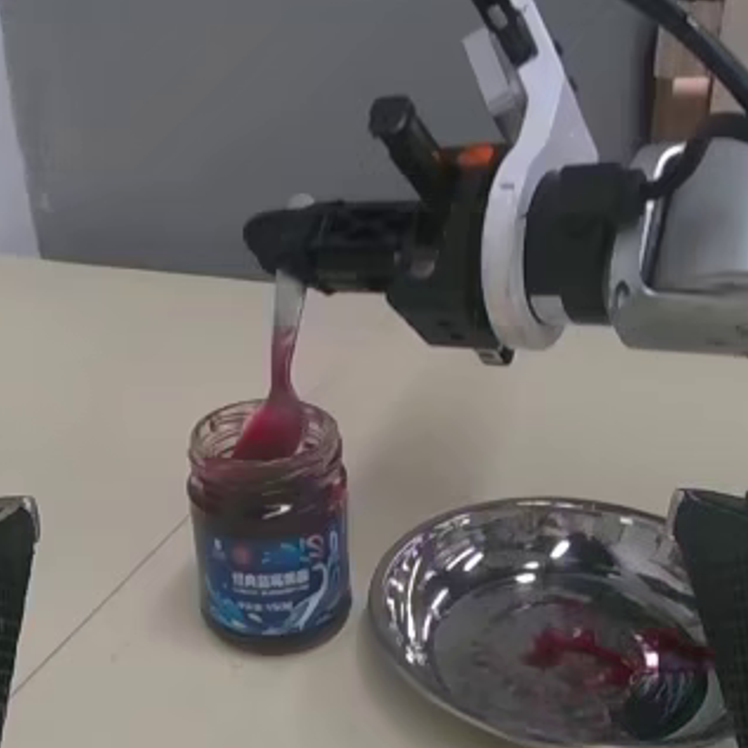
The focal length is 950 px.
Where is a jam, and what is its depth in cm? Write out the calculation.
Position in the image: (267, 525)
Opposite edges: (193, 530), (344, 523)
Span in pixels = sqrt((344 - 193)**2 + (530 - 523)**2) = 151 px
Physical span ~ 5.3 cm
Depth = focal length * physical span / span in pixels = 950 * 5.3 / 151 = 33.3 cm
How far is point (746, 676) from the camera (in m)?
0.087
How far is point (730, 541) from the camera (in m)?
0.086
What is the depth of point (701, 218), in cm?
24.9
